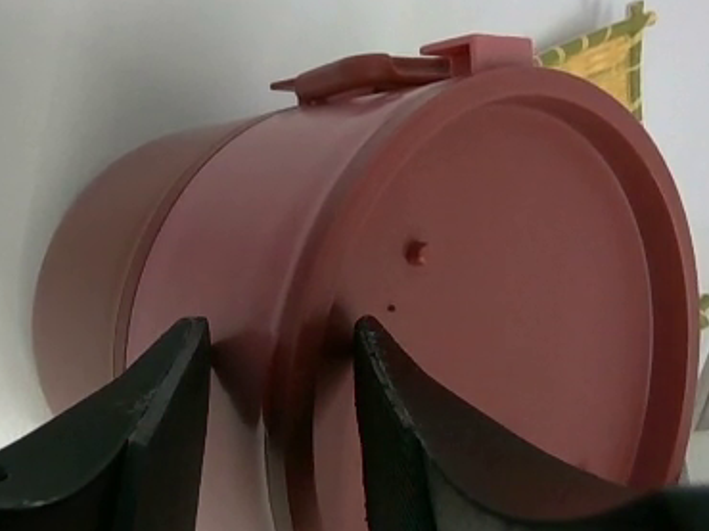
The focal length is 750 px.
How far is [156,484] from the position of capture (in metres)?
0.093

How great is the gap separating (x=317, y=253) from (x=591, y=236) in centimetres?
9.1

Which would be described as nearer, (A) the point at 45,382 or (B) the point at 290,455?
(B) the point at 290,455

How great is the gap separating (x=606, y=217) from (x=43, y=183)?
0.187 metres

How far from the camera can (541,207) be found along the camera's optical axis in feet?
0.598

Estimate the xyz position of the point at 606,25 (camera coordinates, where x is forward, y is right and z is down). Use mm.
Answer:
(487, 158, -152)

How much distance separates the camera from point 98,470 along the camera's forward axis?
7.4 centimetres

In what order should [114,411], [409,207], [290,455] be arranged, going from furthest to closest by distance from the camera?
1. [409,207]
2. [290,455]
3. [114,411]

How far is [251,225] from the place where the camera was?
0.486 ft

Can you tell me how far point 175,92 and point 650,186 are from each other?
0.180m

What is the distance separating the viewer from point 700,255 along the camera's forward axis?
0.582m

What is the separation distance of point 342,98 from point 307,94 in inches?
0.47

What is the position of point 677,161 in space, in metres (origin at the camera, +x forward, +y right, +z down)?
(0.554, 0.227, -0.074)

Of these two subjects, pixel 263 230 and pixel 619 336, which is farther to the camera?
pixel 619 336

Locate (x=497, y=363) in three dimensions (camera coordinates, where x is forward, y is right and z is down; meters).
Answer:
(0.179, 0.033, 0.023)

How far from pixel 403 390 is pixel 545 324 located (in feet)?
0.298

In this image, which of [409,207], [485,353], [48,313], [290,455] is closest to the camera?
[290,455]

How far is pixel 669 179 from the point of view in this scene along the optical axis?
20.2 cm

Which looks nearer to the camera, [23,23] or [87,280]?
[87,280]

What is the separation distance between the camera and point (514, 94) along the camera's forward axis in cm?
16.2

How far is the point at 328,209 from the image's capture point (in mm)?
135

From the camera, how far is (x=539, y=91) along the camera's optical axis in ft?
0.550

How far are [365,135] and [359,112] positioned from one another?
1.4 cm
